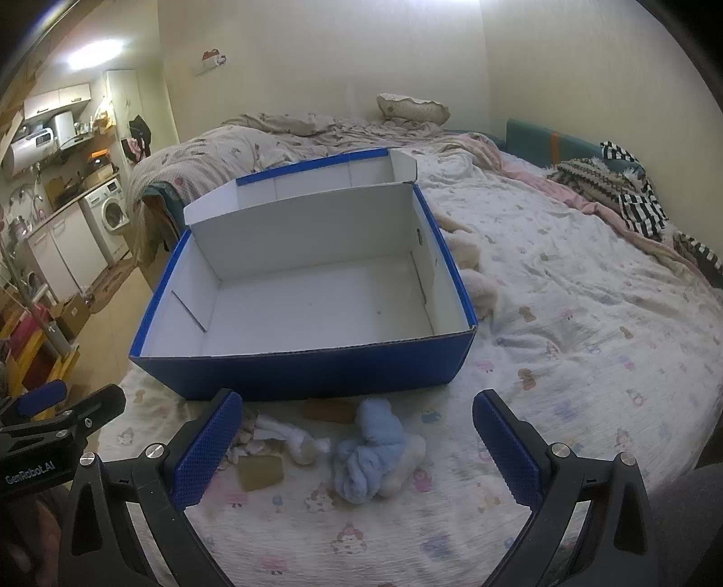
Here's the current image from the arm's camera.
lens-to-spot at pixel (x=339, y=131) distance: 52.0 inches
closer one (the spot at pixel (x=345, y=78), the spot at pixel (x=578, y=339)): the spot at pixel (x=578, y=339)
the spot at pixel (x=138, y=377) camera depth: 12.8 inches
camera depth of the spot at pixel (x=347, y=456): 8.9 inches
camera-to-spot at pixel (x=495, y=425) distance: 3.4 inches
distance camera to the spot at pixel (x=216, y=343): 14.3 inches
